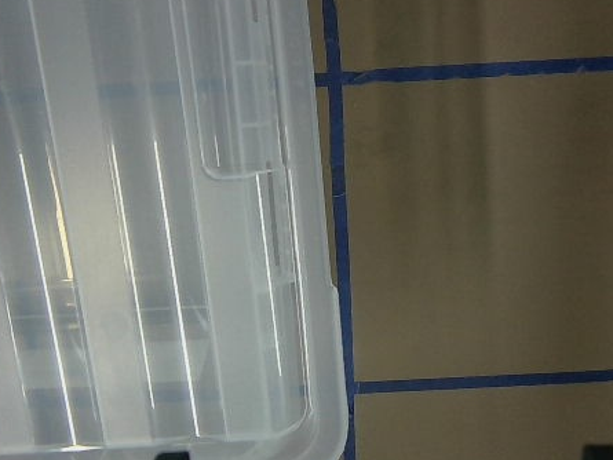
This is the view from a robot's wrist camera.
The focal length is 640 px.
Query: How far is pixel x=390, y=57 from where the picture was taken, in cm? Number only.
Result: 45.2
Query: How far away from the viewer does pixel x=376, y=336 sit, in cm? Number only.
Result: 49.9
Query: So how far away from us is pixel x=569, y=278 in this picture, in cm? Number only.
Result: 48.2
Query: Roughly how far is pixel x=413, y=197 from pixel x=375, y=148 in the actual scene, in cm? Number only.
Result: 4.7
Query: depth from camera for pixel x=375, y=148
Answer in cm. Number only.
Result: 46.7
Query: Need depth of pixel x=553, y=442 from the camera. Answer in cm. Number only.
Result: 51.3
